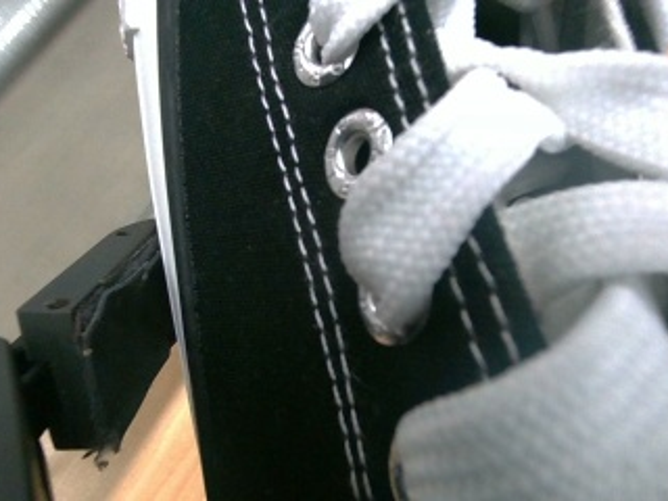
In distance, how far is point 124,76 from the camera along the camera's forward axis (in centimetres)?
30.4

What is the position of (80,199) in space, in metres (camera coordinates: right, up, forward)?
(-0.161, 0.032, 0.285)

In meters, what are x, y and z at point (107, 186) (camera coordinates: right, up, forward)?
(-0.145, 0.041, 0.289)

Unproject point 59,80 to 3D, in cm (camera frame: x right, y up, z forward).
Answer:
(-18.2, 11.3, 29.7)

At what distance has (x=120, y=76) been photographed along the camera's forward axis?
30.3cm

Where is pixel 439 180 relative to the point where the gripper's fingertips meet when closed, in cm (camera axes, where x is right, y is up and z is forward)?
(0.8, 0.4, -5.5)

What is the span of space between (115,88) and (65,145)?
0.050 meters

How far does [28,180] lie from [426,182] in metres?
0.309

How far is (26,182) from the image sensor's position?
0.282m

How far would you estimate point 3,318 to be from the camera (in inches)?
10.49

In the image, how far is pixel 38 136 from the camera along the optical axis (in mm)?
288

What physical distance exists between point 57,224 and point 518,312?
0.301 meters

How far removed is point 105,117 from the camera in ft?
0.975

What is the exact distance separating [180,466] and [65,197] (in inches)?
7.12

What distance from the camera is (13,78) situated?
293 mm

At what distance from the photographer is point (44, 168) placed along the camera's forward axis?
28.6 cm

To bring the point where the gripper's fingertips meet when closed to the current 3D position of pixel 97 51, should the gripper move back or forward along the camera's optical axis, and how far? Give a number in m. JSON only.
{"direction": "forward", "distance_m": 0.196}

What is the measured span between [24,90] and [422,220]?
0.335 m

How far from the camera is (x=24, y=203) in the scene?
0.919 ft

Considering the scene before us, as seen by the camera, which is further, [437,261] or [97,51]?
[97,51]

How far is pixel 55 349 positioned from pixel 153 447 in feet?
0.759

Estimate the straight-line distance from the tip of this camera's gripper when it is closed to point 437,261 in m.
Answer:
0.055
